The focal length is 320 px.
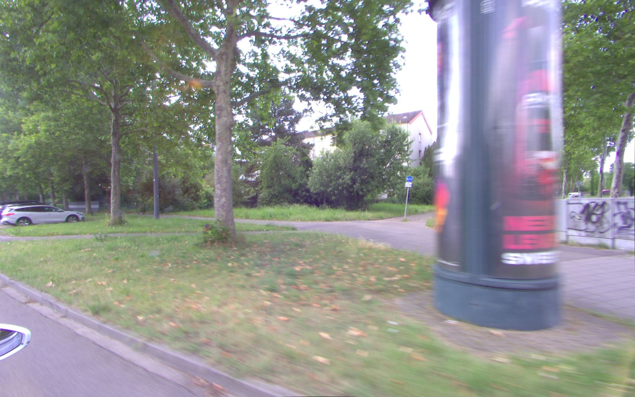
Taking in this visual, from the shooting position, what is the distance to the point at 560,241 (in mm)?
3808

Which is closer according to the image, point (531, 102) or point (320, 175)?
point (531, 102)

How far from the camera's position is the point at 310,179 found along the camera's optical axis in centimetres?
2799

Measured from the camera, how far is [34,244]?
10.3 meters

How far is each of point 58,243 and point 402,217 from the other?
2092 centimetres

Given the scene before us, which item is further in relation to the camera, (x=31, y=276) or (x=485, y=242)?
(x=31, y=276)

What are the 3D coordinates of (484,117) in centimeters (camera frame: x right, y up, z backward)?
(193, 97, -377)

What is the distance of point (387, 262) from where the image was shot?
7781mm

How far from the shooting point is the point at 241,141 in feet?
59.9

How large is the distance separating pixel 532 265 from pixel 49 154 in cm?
2860

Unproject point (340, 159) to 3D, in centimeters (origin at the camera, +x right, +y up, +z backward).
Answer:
(191, 368, -2747)

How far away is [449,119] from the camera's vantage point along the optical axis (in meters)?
4.19

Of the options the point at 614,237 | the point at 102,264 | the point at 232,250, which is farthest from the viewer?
the point at 614,237

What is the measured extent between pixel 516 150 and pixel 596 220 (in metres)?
8.42

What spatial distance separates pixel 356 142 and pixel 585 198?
17.3 metres

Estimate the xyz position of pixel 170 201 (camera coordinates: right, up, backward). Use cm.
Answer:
(-1580, 26, -3471)

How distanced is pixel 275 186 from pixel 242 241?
2648cm

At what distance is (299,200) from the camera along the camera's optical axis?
32.2 meters

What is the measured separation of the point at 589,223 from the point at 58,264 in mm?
13936

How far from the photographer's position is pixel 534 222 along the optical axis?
367cm

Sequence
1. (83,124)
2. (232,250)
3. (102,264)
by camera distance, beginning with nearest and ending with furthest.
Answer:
(102,264)
(232,250)
(83,124)

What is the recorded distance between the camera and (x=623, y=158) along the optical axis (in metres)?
14.2

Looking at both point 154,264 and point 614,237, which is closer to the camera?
point 154,264
